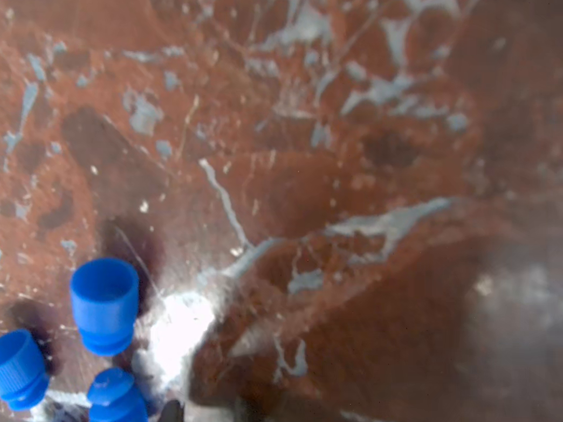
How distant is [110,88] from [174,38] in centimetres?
1.8

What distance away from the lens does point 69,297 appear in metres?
0.094

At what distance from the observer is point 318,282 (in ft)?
0.263

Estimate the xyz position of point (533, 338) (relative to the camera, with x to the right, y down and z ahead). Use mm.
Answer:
(44, 21, 77)

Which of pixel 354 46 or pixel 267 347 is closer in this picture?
pixel 354 46

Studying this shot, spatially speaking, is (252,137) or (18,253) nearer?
(252,137)

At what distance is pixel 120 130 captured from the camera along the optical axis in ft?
0.247

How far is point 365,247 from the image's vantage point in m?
0.076

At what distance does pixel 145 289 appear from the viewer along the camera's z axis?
89 millimetres

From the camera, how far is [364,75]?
0.066 m

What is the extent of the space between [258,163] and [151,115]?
2.5cm

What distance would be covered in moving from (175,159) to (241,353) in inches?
1.86

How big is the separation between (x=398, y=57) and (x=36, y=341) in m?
0.121

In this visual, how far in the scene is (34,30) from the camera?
0.071m

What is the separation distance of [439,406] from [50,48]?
0.361 ft

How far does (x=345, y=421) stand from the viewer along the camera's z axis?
91 mm

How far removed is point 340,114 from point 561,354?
56 mm

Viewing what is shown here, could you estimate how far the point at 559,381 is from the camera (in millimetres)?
79

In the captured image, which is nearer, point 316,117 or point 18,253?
point 316,117

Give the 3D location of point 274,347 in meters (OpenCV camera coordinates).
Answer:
(-0.003, 0.030, 0.088)

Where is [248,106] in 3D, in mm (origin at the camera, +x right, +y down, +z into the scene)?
(-7, -19, 70)
